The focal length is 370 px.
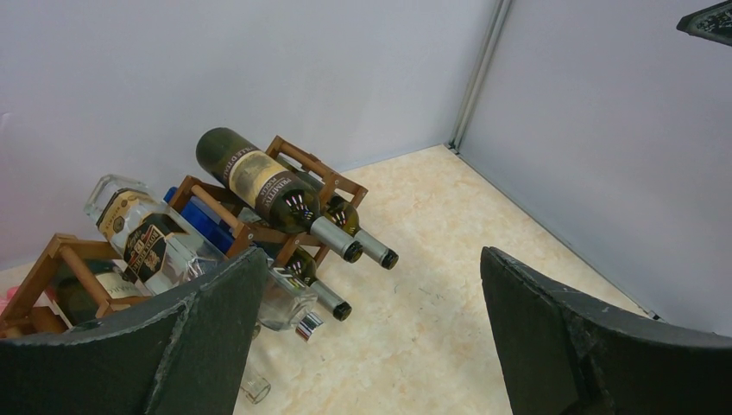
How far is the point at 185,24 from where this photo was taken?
0.556 metres

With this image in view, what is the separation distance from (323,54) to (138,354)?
0.727 m

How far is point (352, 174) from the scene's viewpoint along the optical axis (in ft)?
3.039

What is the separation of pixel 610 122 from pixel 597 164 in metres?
0.095

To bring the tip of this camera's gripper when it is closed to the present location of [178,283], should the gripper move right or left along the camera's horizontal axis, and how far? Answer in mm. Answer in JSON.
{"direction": "left", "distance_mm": 197}

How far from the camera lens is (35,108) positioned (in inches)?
20.39

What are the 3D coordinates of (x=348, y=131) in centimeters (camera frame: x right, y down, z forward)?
(-5.6, -17.9, 88.3)

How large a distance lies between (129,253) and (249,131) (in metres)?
0.385

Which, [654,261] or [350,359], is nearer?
[350,359]

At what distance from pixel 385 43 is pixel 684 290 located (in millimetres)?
787

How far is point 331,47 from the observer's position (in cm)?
71.8

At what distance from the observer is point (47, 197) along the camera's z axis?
600 millimetres

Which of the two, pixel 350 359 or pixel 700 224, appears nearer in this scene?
pixel 350 359

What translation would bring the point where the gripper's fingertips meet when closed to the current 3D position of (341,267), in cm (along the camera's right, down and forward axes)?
(-5.9, 9.6, 56.7)

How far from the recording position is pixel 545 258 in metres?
0.810

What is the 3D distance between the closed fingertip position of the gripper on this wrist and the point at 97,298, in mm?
344

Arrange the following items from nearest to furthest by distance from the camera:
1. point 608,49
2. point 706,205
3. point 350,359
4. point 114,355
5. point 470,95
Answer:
1. point 114,355
2. point 350,359
3. point 706,205
4. point 608,49
5. point 470,95

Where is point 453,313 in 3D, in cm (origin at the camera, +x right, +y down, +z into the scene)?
(14.8, 19.2, 67.8)

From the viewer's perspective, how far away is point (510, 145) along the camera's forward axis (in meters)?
0.986

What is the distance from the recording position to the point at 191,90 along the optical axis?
623 mm

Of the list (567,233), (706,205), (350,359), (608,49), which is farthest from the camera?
(567,233)

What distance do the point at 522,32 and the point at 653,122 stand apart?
0.347 meters

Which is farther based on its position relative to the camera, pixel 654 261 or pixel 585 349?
pixel 654 261

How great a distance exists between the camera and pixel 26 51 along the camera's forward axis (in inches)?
18.71

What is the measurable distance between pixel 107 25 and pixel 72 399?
0.615 meters

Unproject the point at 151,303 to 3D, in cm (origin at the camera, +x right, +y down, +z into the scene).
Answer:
(-5.3, 2.3, 8.9)

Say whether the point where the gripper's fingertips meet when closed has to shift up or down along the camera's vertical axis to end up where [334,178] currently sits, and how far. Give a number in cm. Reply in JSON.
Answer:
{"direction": "up", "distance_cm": 6.1}
